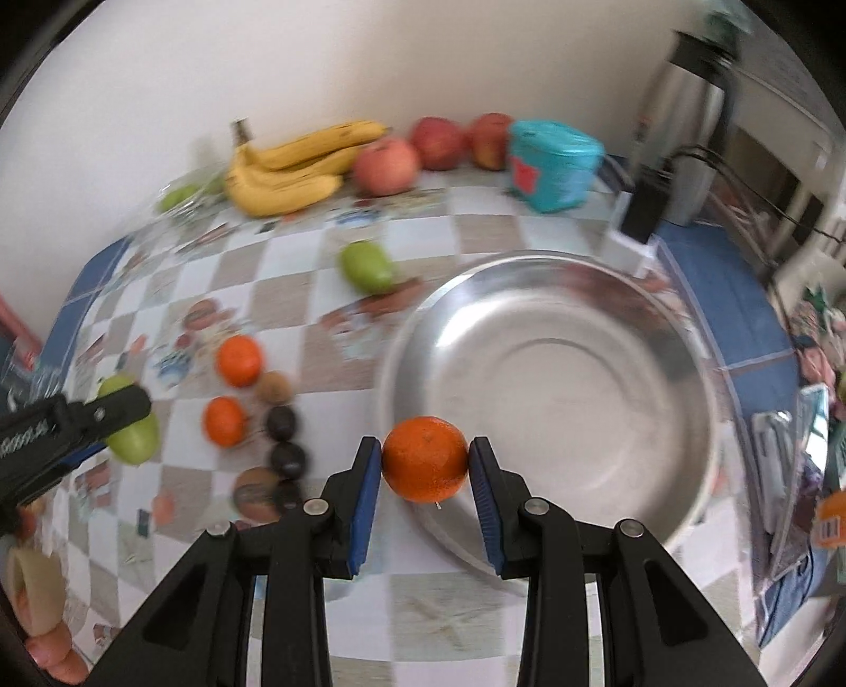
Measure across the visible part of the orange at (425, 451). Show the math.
Real size ≈ 3.6 cm
Opposite edges: (424, 504), (426, 416)
Size in pixels = √((426 - 424)² + (504 - 416)²) = 88 px
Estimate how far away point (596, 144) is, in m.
0.241
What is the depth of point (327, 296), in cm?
27.1
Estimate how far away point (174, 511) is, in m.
0.184
